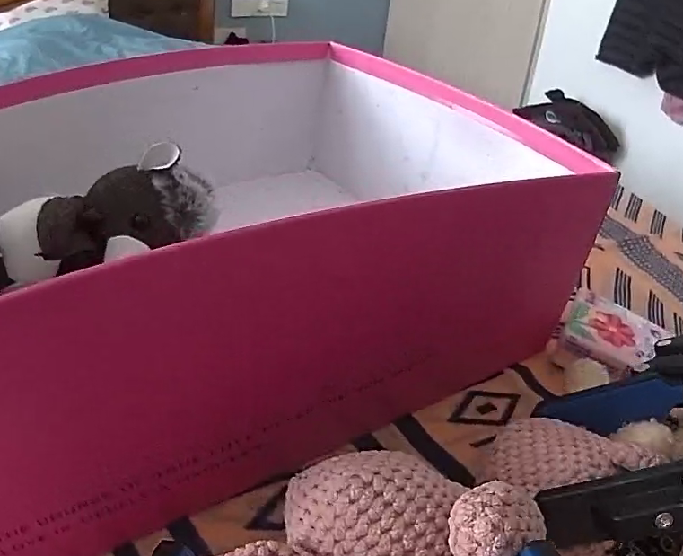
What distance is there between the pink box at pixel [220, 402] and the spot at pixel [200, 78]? About 25.0 cm
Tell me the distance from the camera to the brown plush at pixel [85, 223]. About 24.0 cm
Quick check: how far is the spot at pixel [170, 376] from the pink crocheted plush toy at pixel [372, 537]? About 6.6 cm
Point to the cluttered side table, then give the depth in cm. I can't see the cluttered side table here.
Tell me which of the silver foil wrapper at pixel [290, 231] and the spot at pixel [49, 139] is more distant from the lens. I can't answer that: there isn't a silver foil wrapper in the photo.
